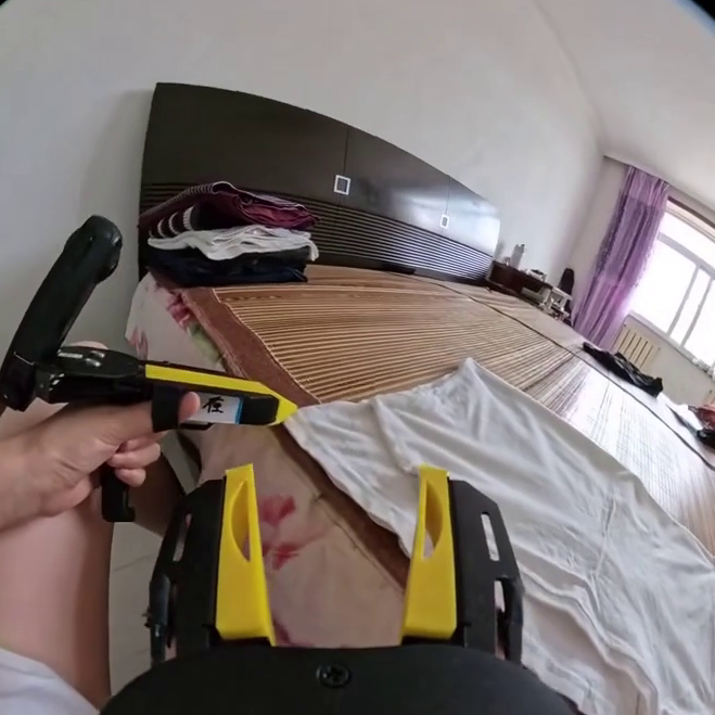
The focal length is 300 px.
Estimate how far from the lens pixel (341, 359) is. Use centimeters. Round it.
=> Around 46 cm.
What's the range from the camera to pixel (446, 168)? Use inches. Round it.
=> Around 68 in.
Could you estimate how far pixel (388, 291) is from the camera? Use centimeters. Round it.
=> Around 95 cm.
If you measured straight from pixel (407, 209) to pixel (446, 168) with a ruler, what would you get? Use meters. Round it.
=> Around 0.52 m.
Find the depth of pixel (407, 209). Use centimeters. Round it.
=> Around 156 cm.
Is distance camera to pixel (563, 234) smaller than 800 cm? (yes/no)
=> Yes.
